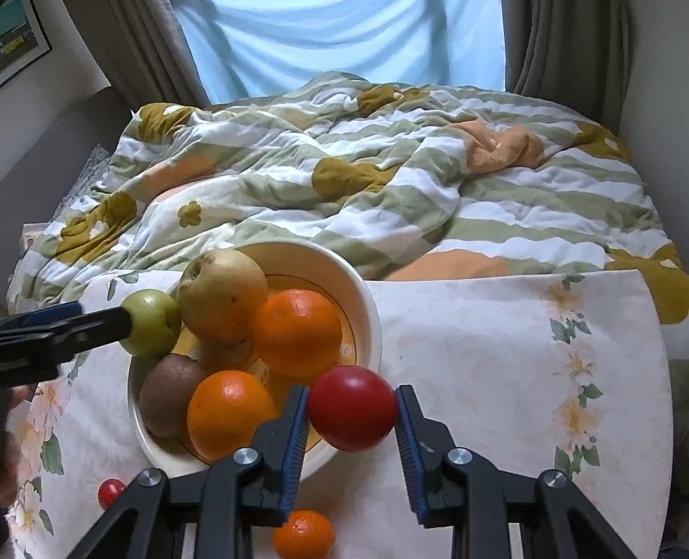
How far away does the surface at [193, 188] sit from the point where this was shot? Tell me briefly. Its depth is about 70.7 centimeters.
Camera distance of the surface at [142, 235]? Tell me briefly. Approximately 69.9 centimeters.
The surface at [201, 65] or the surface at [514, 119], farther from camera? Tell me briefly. I think the surface at [201, 65].
